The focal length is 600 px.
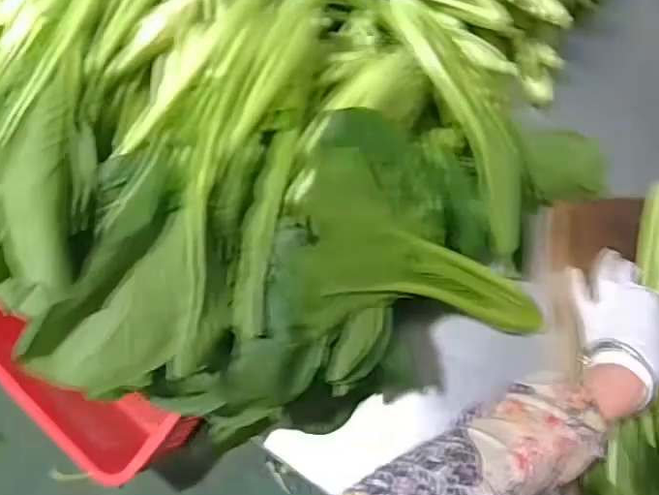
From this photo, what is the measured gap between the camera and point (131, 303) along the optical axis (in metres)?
0.36

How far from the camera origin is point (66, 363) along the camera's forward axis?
1.172 ft

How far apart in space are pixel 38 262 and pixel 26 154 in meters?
0.08

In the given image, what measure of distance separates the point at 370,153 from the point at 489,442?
0.20 metres

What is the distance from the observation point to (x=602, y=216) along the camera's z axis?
0.54 metres

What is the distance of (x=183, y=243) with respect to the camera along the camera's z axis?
36.6cm

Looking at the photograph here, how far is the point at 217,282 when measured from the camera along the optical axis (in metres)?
0.38

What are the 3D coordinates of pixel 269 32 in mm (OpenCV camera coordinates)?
(-37, -152, 401)

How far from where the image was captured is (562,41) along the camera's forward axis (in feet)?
1.75

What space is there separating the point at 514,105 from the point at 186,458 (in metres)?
1.14

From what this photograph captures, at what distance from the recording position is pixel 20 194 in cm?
35.1

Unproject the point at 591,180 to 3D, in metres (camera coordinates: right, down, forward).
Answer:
(0.247, -0.059, 0.511)

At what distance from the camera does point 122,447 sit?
118.0 centimetres

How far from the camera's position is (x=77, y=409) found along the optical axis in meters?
1.23

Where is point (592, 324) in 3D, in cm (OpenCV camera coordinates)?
(21.0, 5.7, 43.0)
